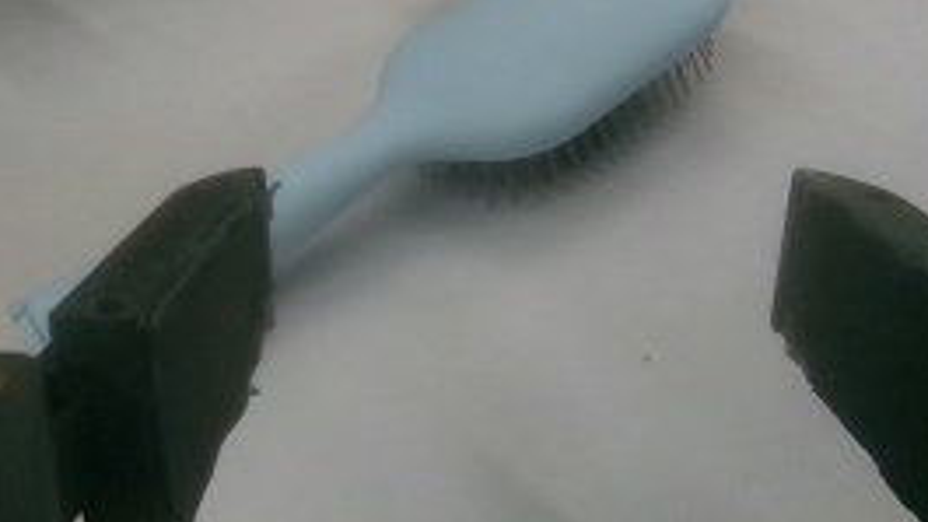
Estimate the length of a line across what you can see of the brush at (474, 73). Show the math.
Physical size ≈ 6.0 cm
Endpoints: (439, 11), (536, 181)
Size in the image = √((536 − 439)² + (181 − 11)²) = 196 px
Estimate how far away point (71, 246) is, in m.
0.224
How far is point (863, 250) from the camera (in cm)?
8.3
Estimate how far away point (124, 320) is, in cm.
6.2
